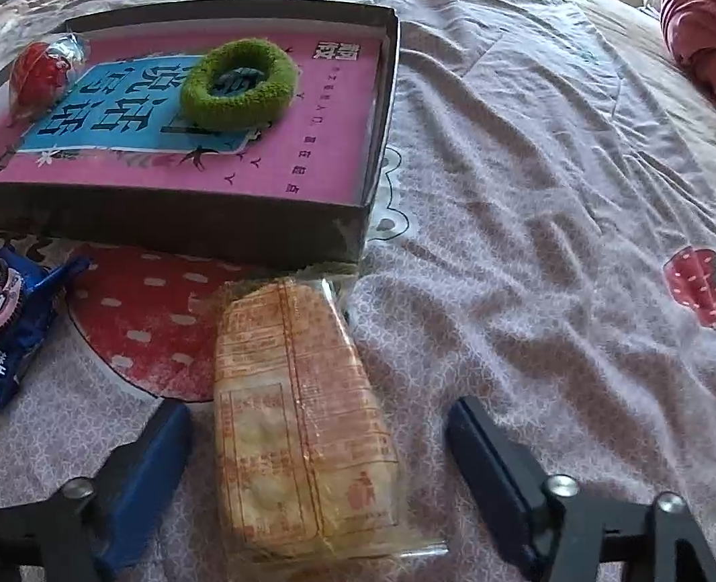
wrinkled strawberry-print sheet in frame: 1
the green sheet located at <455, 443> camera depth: No green sheet in this image
